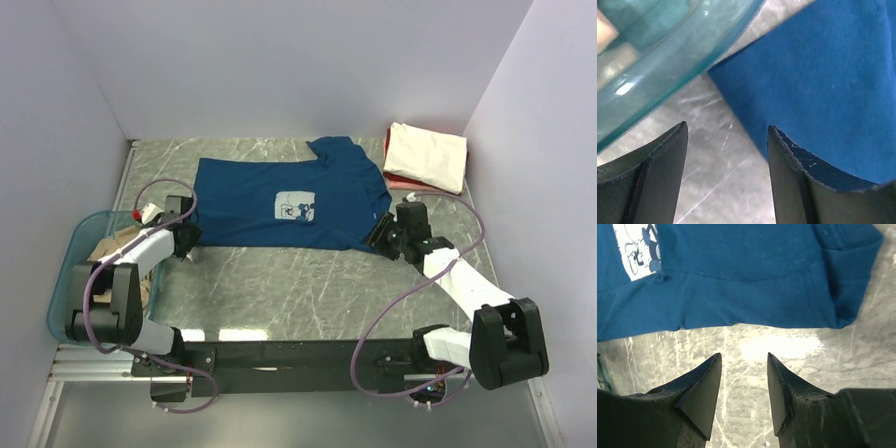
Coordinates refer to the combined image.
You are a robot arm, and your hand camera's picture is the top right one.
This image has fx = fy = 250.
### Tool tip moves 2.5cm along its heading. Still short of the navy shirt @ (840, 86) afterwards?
Yes

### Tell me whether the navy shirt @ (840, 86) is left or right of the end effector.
Right

